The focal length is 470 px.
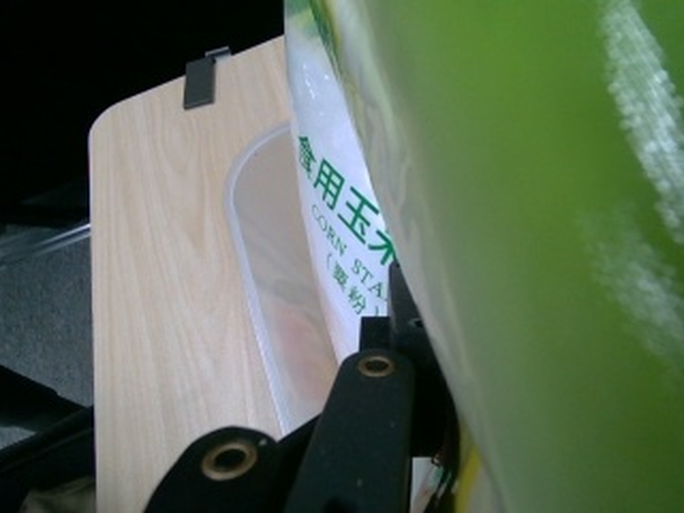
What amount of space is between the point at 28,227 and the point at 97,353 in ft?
3.855

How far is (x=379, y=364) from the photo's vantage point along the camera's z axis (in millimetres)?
78

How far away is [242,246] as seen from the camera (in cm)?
15.2

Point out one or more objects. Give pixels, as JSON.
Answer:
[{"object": "green packet", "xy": [623, 266]}]

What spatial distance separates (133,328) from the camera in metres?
0.260

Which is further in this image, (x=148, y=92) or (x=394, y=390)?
(x=148, y=92)

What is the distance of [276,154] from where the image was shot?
0.173 metres

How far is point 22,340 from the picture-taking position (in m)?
1.093

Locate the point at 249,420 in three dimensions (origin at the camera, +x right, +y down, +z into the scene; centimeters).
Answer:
(-4.3, 7.7, 22.1)

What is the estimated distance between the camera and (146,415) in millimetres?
235

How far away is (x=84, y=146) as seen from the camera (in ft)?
3.038

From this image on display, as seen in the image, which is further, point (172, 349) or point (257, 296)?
point (172, 349)

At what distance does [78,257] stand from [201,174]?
1.016 metres

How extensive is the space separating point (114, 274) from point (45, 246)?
1.091 meters

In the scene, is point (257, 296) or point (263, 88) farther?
point (263, 88)

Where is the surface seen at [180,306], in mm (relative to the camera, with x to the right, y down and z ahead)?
(-86, 27, 258)

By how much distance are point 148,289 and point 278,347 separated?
158 millimetres

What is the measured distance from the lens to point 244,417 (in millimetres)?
222
